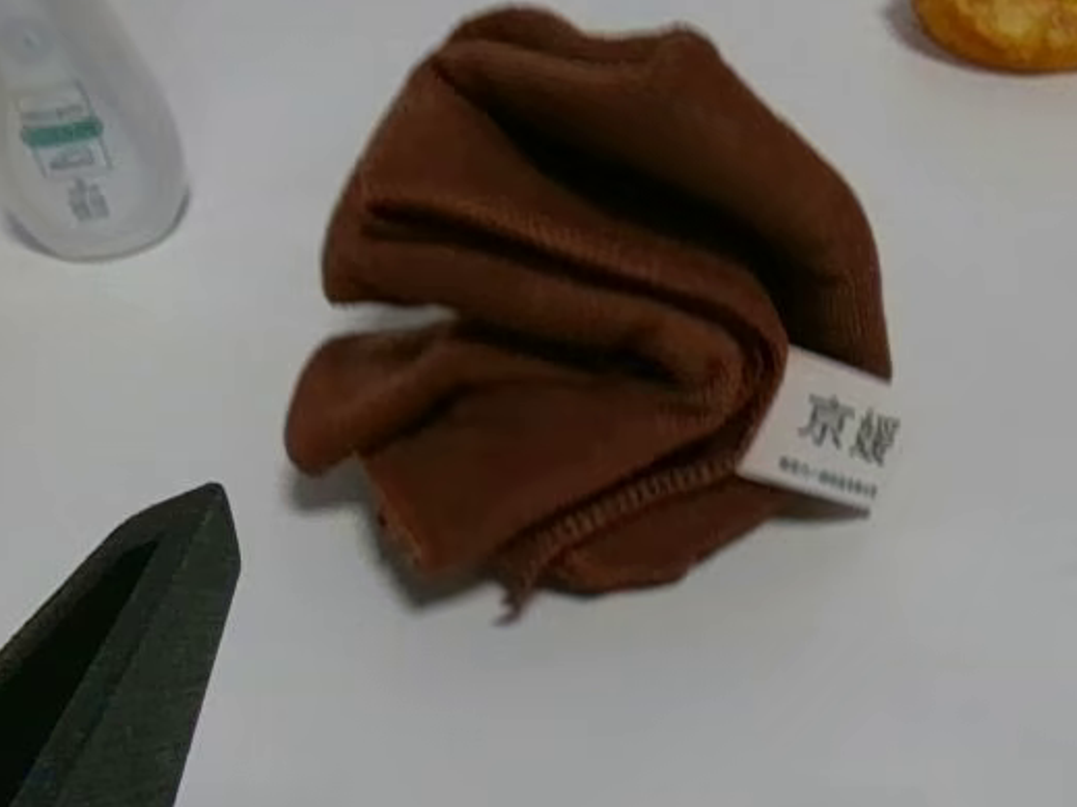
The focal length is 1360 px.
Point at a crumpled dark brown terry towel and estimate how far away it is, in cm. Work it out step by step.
Position in the image: (592, 308)
Edges: (325, 287), (891, 362)
Size in pixels = sqrt((891 - 325)^2 + (362 - 287)^2) = 571 px
Actual size: about 11.5 cm
Distance = focal length * actual size / size in pixels = 1360 * 11.5 / 571 = 27.4 cm
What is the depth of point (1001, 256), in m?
0.355
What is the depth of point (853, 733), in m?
0.251
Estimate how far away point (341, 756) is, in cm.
25.0
